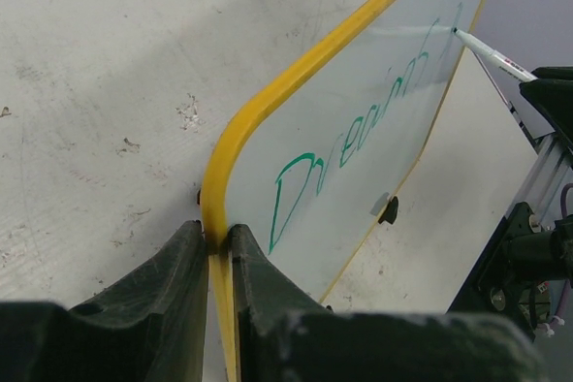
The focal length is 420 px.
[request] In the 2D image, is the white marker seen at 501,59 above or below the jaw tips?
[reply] above
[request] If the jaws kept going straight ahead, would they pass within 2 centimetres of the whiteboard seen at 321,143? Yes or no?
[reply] no
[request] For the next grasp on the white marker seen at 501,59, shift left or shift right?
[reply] right
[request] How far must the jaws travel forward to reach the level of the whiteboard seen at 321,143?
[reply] 5.0 centimetres
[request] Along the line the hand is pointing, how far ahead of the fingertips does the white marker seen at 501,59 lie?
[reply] 18.8 centimetres
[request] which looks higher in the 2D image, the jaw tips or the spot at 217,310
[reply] the jaw tips
